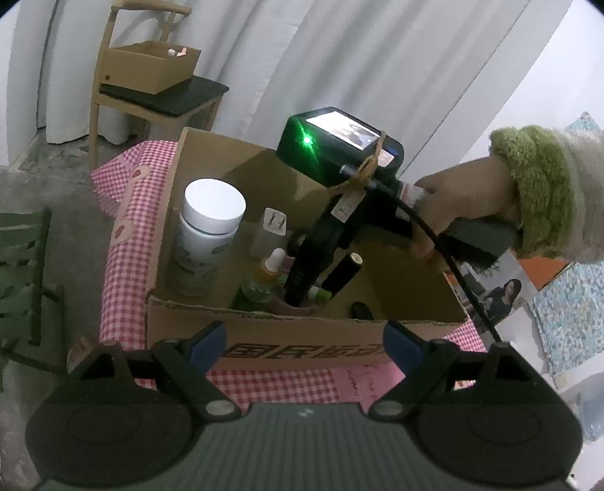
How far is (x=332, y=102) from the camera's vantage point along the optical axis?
4.220ft

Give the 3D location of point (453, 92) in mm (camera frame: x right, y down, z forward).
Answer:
(856, -875, 1250)

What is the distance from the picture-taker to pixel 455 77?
1181mm

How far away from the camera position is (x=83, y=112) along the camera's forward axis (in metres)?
0.955

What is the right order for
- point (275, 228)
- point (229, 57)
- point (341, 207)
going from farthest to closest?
point (229, 57), point (275, 228), point (341, 207)

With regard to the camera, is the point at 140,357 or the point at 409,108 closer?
the point at 140,357

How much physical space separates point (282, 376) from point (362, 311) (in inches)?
5.91

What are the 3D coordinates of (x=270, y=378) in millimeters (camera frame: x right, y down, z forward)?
(-30, 126, 244)

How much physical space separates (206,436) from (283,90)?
1415mm

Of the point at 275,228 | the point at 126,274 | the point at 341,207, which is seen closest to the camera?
the point at 341,207

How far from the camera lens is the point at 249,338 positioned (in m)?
0.192

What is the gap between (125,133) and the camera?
1128 mm

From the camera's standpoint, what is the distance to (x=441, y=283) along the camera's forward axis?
0.324 meters

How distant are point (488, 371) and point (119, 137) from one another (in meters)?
1.547

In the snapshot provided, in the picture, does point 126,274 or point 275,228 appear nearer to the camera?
point 126,274

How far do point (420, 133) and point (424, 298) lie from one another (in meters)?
1.419

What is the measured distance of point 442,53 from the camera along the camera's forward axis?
3.553 ft

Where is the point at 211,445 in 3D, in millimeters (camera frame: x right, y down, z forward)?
(-18, 40, 43)

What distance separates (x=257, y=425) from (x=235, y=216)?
181mm

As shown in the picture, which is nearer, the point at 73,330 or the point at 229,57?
the point at 73,330

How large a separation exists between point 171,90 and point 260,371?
93.7cm

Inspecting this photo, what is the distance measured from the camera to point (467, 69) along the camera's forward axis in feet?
3.732

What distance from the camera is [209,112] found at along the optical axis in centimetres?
108.8
